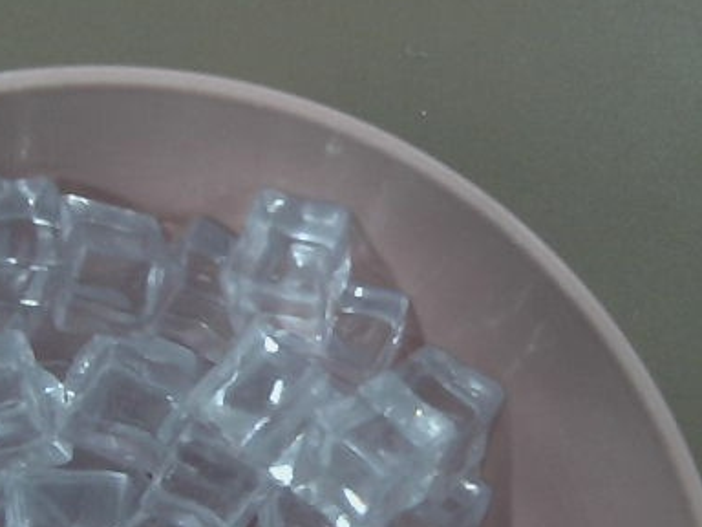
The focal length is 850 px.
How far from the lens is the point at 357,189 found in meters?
0.162

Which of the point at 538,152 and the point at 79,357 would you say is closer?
the point at 79,357

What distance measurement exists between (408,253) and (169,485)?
6.8 cm

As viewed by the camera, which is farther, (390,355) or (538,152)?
(538,152)

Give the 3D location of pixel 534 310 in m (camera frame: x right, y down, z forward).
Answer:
(0.036, 0.009, 0.168)

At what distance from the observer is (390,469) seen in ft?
0.551

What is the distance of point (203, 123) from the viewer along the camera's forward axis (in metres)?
0.151

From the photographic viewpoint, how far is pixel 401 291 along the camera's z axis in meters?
0.181

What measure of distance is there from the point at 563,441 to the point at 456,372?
2.7 cm

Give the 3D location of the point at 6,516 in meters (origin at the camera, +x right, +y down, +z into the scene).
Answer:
(-0.066, 0.049, 0.159)

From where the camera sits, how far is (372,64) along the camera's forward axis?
0.864 feet

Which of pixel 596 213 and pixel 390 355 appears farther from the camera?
pixel 596 213

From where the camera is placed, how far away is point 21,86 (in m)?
0.140

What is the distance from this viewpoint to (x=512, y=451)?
18.7cm

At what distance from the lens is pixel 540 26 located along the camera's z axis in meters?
0.275

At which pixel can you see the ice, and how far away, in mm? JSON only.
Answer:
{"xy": [214, 440], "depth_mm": 169}

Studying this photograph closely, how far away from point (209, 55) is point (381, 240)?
0.366 feet

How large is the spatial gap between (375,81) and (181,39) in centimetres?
5.9
